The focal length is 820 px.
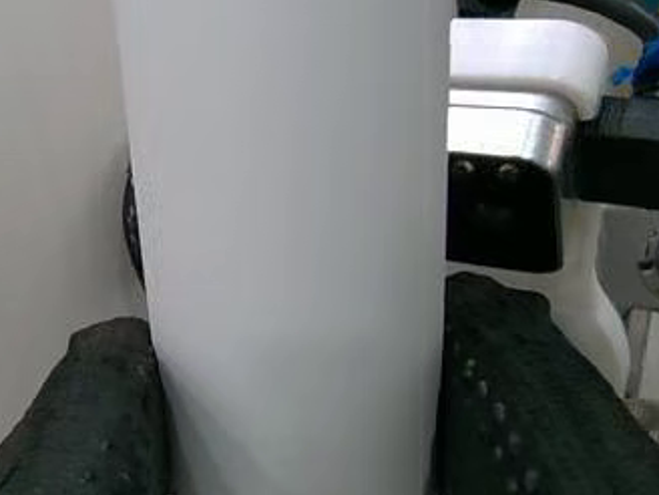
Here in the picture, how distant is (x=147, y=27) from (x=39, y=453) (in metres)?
0.039

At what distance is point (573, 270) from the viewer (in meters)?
0.151

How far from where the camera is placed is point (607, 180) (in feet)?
0.458

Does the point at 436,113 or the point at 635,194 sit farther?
the point at 635,194

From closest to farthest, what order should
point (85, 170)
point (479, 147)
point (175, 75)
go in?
1. point (175, 75)
2. point (479, 147)
3. point (85, 170)

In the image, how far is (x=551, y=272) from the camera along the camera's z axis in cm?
14.7

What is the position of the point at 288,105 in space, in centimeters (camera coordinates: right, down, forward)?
(-0.4, -1.3, 7.2)

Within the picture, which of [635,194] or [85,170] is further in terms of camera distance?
[85,170]

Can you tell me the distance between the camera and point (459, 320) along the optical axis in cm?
8.6

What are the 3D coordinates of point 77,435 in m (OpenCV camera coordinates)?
(-0.021, 0.016, 0.067)

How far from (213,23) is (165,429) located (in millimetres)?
43

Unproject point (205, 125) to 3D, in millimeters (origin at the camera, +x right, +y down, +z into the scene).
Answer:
(-11, -11, 73)

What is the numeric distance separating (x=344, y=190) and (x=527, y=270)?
0.253ft

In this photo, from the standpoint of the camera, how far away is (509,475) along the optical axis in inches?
2.72

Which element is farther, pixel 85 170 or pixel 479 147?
pixel 85 170

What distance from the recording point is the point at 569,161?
0.138 m

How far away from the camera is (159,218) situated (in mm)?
80

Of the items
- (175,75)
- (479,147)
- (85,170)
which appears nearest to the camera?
(175,75)

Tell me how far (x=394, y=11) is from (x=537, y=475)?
4.1 centimetres

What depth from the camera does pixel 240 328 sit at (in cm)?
7.8

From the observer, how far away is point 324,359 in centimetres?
7.9

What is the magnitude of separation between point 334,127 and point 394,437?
3.3cm
